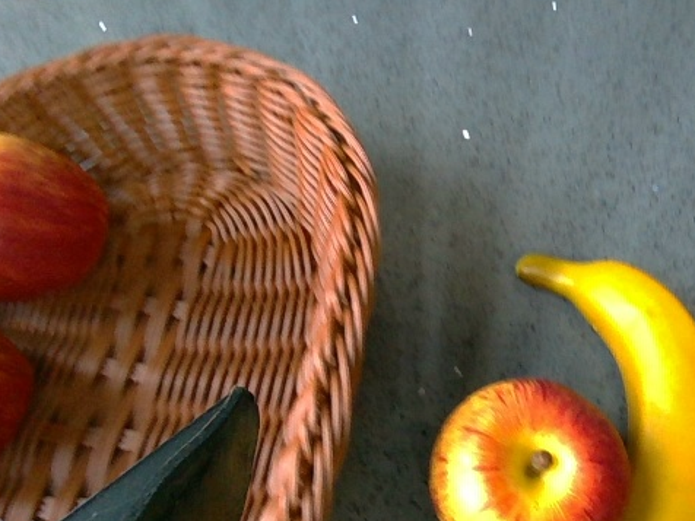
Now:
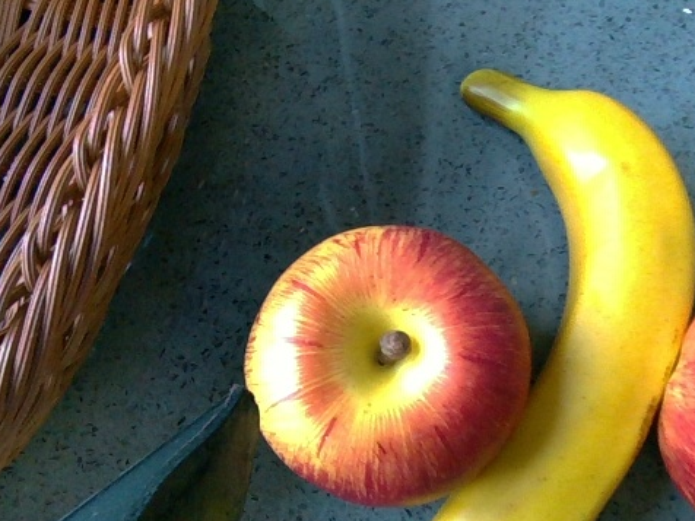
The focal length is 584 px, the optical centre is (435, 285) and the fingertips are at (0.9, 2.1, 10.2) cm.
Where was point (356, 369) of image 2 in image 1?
[520, 482]
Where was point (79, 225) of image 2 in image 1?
[333, 413]
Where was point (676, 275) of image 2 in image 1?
out of view
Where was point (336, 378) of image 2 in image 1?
[512, 489]
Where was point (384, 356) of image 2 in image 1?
[534, 470]
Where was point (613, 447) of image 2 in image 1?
out of view
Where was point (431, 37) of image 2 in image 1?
[483, 235]
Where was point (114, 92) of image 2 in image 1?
[333, 324]
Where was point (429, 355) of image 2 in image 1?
[566, 463]
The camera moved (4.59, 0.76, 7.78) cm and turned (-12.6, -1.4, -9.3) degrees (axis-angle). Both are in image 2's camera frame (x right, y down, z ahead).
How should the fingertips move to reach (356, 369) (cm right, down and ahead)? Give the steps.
Match in image 1: (520, 482)
Lens distortion: small
Corrected for the turn = (520, 482) rotated by (12.6, 1.4, 9.3) degrees = (509, 359)
Parallax in x = 509 - 356 = 153 px
Pixels from centre = 509 - 435 = 74 px
Depth = (focal length * move right - pixels from centre * move ahead) / parallax = (584 * 4.59 - 74 * 7.78) / 153 = (2680.56 - 575.72) / 153 = 2104.84 / 153 = 13.8 cm
Right of the camera = (x - centre x) * depth / focal length = (356 - 435) * 13.8 / 584 = -1.9 cm
Down from the camera = (y - centre y) * depth / focal length = (369 - 285) * 13.8 / 584 = 2.0 cm
From the fingertips = (right, down, depth) - fingertips = (-1.9, 2.0, 13.8) - (0.9, 2.1, 10.2) = (-2.8, -0.1, 3.6) cm
If I closed now, would that point be between the fingertips? no
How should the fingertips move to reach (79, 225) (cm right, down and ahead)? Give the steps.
Match in image 1: (333, 413)
Lens distortion: small
Corrected for the turn = (333, 413) rotated by (12.6, 1.4, 9.3) degrees = (341, 266)
Parallax in x = 341 - 79 = 262 px
Pixels from centre = 341 - 435 = -94 px
Depth = (focal length * move right - pixels from centre * move ahead) / parallax = (584 * 4.59 - (-94) * 7.78) / 262 = (2680.56 - (-731.32)) / 262 = 3411.88 / 262 = 13.0 cm
Right of the camera = (x - centre x) * depth / focal length = (79 - 435) * 13.0 / 584 = -7.9 cm
Down from the camera = (y - centre y) * depth / focal length = (225 - 285) * 13.0 / 584 = -1.3 cm
From the fingertips = (right, down, depth) - fingertips = (-7.9, -1.3, 13.0) - (0.9, 2.1, 10.2) = (-8.8, -3.4, 2.8) cm
If I closed now, would that point be between the fingertips? no
